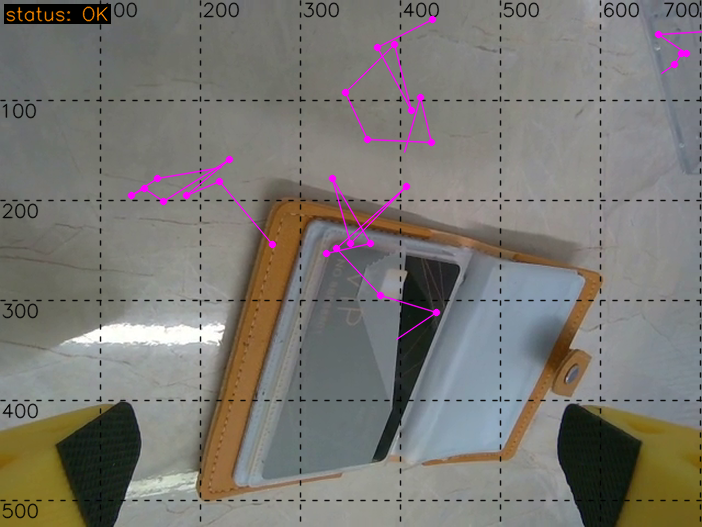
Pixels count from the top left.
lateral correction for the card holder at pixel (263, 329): left
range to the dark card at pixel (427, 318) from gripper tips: 2.7in
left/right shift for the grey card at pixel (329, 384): left: 0.2in
